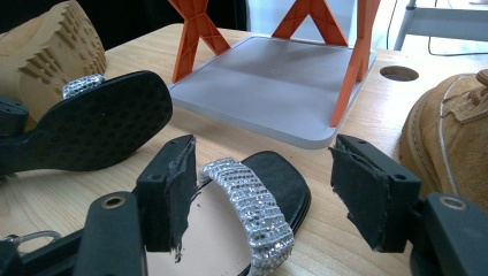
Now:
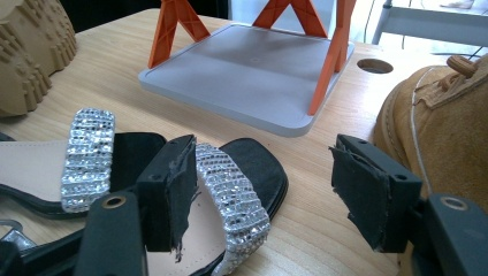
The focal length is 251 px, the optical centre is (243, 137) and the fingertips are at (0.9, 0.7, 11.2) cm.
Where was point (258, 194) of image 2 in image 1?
[281, 209]
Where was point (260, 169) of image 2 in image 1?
[282, 183]
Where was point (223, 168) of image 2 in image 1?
[247, 183]
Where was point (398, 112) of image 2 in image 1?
[425, 124]
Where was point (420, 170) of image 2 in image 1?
[451, 187]
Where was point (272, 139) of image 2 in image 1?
[294, 152]
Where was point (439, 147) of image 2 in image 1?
[470, 166]
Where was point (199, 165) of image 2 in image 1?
[224, 180]
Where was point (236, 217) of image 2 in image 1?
[261, 233]
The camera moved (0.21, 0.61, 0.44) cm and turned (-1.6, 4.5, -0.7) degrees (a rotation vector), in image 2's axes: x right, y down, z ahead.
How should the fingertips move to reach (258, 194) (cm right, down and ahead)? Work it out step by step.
Same point in image 1: (281, 209)
Lens distortion: small
Corrected for the turn = (281, 209) rotated by (1.6, -4.5, 0.7) degrees = (260, 201)
Parallax in y = 201 - 194 = 7 px, too small to triangulate
Depth by eye ≈ 18.2 cm
Right of the camera = (x - centre x) · depth / focal length = (258 - 243) · 18.2 / 251 = 1.1 cm
Down from the camera = (y - centre y) · depth / focal length = (194 - 137) · 18.2 / 251 = 4.1 cm
Offset = (right, down, depth) - fingertips = (1.1, 4.1, 18.2) - (0.9, 0.7, 11.2) = (0.2, 3.4, 7.0) cm
Would closing now pinch that exact spot? no
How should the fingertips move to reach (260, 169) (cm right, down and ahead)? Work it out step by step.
Same point in image 1: (282, 183)
Lens distortion: small
Corrected for the turn = (282, 183) rotated by (1.6, -4.5, 0.7) degrees = (261, 176)
Parallax in y = 176 - 169 = 7 px, too small to triangulate
Depth by eye ≈ 19.7 cm
Right of the camera = (x - centre x) · depth / focal length = (260 - 243) · 19.7 / 251 = 1.3 cm
Down from the camera = (y - centre y) · depth / focal length = (169 - 137) · 19.7 / 251 = 2.5 cm
Offset = (right, down, depth) - fingertips = (1.3, 2.5, 19.7) - (0.9, 0.7, 11.2) = (0.4, 1.8, 8.5) cm
Would closing now pinch that exact spot? no
